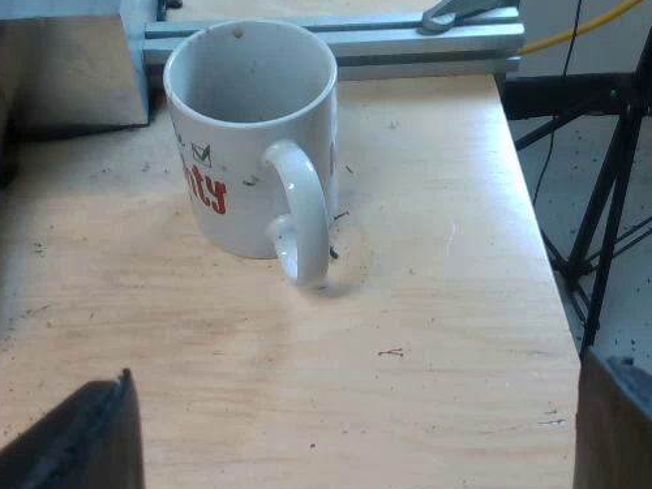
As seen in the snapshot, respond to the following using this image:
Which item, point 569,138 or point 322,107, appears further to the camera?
point 569,138

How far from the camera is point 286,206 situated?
1.332 ft

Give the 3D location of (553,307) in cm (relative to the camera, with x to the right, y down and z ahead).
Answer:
(11.9, 3.3, 41.4)

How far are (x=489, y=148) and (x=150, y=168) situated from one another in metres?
0.210

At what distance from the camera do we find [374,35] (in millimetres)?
523

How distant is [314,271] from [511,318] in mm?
109

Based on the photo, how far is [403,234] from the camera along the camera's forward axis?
17.76 inches

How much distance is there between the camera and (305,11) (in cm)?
59.4

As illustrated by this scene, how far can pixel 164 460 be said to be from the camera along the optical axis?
1.202ft

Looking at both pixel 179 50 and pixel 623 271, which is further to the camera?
pixel 623 271

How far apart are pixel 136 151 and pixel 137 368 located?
0.161 m

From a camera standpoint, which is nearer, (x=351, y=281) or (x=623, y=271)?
(x=351, y=281)

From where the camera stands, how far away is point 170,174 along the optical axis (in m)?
0.491

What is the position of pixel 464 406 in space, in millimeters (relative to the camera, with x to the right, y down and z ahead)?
(66, 77, 377)

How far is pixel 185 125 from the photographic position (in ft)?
1.227

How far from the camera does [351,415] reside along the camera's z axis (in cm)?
37.7

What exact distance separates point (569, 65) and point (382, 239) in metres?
1.293

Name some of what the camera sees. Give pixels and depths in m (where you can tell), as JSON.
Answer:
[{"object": "aluminium rail", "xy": [339, 42]}, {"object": "wooden table", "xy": [445, 339], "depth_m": 0.403}]
